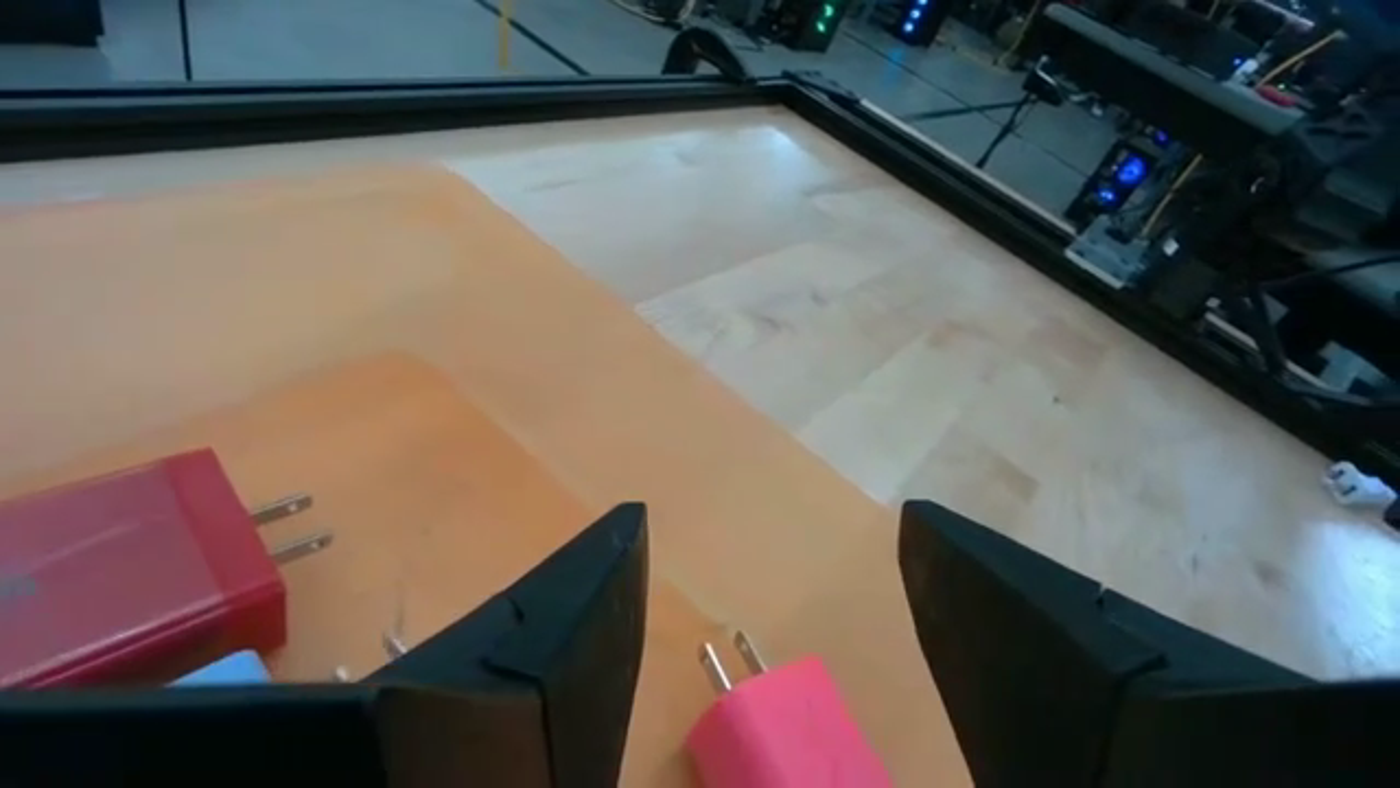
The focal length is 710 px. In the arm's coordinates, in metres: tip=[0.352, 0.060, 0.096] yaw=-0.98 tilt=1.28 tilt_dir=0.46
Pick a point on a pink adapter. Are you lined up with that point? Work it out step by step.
Pink adapter: pixel (790, 723)
Going straight down, the gripper lands: below the image
Error right in the image ≈ 0.037 m
Error up in the image ≈ 0.007 m
Image right, in the arm's axes = (cos(yaw), sin(yaw)) = (cos(-0.98), sin(-0.98)) = (0.557, -0.830)
Image up, in the arm's axes = (-sin(yaw), cos(yaw)) = (0.830, 0.557)
Move = error right · image right + error up · image up = 0.037 · (0.557, -0.830) + 0.007 · (0.830, 0.557) = (0.026, -0.027) m
New position = tip + move = (0.352, 0.060) + (0.026, -0.027) = (0.378, 0.033) m
Distance to move = √(0.026² + (-0.027)²) = 0.037 m
Lined up (within 0.02 m)? 0.037 ≥ 0.02, so no
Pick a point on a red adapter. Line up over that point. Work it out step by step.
Red adapter: pixel (121, 574)
Going straight down, the gripper lands: below the image
Error right in the image ≈ -0.104 m
Error up in the image ≈ 0.012 m
Image right, in the arm's axes = (cos(yaw), sin(yaw)) = (cos(-0.98), sin(-0.98)) = (0.557, -0.830)
Image up, in the arm's axes = (-sin(yaw), cos(yaw)) = (0.830, 0.557)
Move = error right · image right + error up · image up = -0.104 · (0.557, -0.830) + 0.012 · (0.830, 0.557) = (-0.048, 0.093) m
New position = tip + move = (0.352, 0.060) + (-0.048, 0.093) = (0.304, 0.153) m
Distance to move = √((-0.048)² + 0.093²) = 0.105 m
Already lined up (within 0.02 m)? 0.105 ≥ 0.02, so no
